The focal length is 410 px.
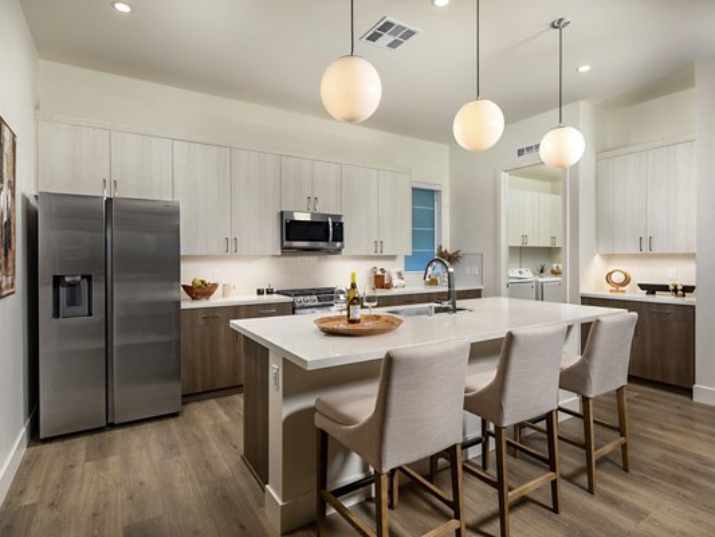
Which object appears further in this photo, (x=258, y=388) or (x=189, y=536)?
(x=258, y=388)

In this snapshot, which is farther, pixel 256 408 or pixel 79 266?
pixel 79 266

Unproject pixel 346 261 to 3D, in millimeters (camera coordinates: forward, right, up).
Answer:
(5178, -133, 92)

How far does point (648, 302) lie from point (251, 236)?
398 cm

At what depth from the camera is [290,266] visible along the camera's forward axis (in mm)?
4744

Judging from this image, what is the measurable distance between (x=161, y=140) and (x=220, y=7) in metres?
1.46

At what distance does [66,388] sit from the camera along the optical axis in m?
2.99

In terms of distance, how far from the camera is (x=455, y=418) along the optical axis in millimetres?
1663

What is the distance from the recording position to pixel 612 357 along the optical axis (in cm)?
230

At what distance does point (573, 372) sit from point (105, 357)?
126 inches

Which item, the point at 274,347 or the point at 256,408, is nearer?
the point at 274,347

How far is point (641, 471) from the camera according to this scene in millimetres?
2399

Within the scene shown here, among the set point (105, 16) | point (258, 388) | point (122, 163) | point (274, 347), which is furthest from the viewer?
point (122, 163)

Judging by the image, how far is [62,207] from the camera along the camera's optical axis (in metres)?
2.96

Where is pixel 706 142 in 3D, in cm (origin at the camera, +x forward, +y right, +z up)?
(348, 296, 106)

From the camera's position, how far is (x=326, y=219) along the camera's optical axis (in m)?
4.61

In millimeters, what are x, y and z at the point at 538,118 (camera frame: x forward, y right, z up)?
(4855, 2132, 1760)

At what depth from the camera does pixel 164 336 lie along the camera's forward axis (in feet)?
10.9

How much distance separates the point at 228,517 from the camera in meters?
2.04

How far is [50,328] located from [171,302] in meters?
0.79

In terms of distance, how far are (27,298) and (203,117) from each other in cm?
231

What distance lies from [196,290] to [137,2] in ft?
7.41

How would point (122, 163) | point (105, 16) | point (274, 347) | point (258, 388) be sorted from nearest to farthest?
1. point (274, 347)
2. point (258, 388)
3. point (105, 16)
4. point (122, 163)
